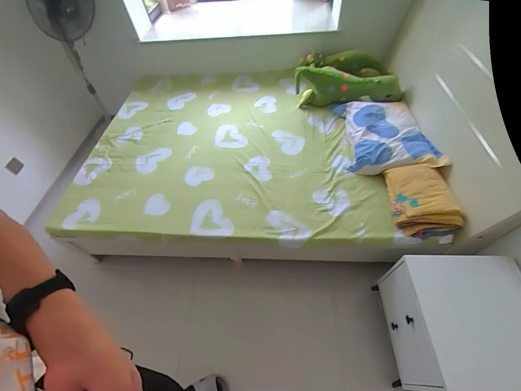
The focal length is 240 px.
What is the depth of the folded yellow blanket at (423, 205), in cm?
106.3
